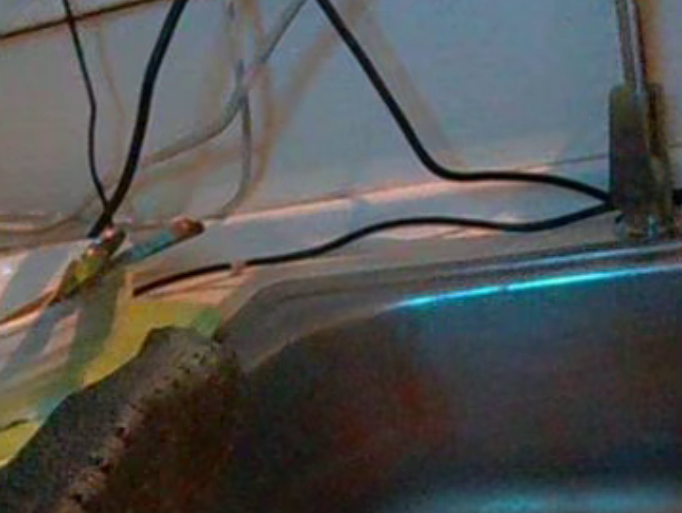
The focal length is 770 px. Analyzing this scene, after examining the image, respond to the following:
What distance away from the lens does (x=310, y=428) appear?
0.452 meters

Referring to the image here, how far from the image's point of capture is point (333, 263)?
1.794ft

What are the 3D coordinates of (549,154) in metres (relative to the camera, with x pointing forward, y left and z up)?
(0.499, -0.139, 0.068)

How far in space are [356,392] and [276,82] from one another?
0.713 ft

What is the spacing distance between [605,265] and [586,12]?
15.5 centimetres

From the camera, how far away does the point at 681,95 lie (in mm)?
469

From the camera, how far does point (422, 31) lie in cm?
48.8

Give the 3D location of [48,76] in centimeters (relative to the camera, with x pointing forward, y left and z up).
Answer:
(58.2, 20.7, 12.7)

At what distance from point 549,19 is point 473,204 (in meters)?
0.129

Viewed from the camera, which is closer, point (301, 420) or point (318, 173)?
point (301, 420)

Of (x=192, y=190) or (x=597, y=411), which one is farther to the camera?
(x=192, y=190)

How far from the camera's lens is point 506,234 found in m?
0.511

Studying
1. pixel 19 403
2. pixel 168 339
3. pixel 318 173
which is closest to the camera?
pixel 168 339

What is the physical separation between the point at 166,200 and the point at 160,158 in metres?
0.044

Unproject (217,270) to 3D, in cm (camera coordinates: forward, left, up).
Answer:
(58.5, 9.0, -1.1)

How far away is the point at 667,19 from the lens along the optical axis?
0.451m

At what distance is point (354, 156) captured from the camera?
546 mm

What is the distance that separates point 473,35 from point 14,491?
45.5cm

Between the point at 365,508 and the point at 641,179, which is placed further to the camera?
the point at 365,508

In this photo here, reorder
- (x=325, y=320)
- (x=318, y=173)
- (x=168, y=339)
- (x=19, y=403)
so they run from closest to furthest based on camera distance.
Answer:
1. (x=168, y=339)
2. (x=19, y=403)
3. (x=325, y=320)
4. (x=318, y=173)

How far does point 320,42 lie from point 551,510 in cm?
33.4

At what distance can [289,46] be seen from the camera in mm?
517

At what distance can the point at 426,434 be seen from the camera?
475 mm
